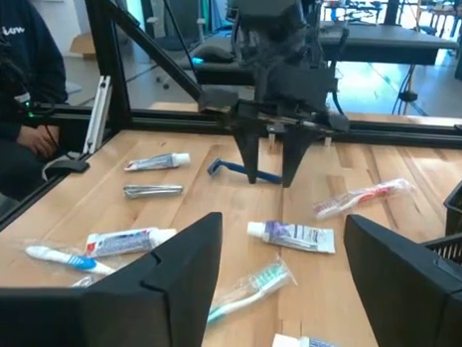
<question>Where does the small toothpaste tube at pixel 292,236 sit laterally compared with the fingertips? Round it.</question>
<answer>0.03 metres right</answer>
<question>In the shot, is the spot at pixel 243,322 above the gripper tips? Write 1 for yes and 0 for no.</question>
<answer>0</answer>
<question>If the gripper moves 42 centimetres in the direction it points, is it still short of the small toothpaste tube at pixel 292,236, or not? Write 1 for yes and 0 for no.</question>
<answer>0</answer>
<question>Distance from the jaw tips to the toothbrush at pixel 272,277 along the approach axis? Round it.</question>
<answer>0.16 metres</answer>
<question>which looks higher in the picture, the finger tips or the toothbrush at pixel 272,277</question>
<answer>the finger tips</answer>
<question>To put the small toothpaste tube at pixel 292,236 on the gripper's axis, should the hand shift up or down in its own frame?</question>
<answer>down</answer>
